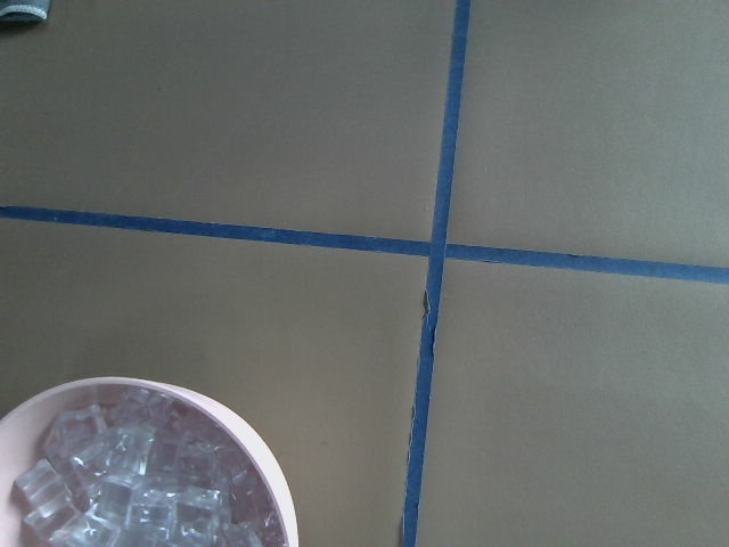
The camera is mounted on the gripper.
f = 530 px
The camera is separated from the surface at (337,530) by 14.1 in.
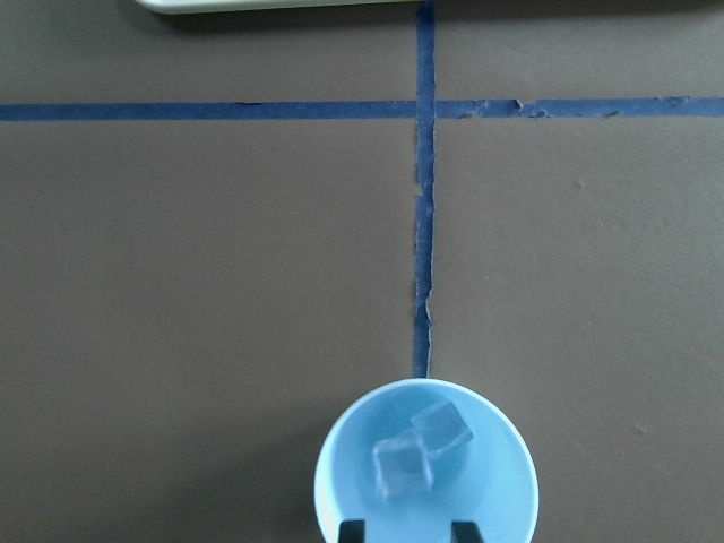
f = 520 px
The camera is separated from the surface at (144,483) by 10.7 in.
